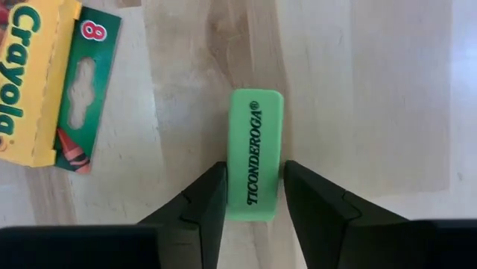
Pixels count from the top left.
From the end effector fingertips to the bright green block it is 18 mm.
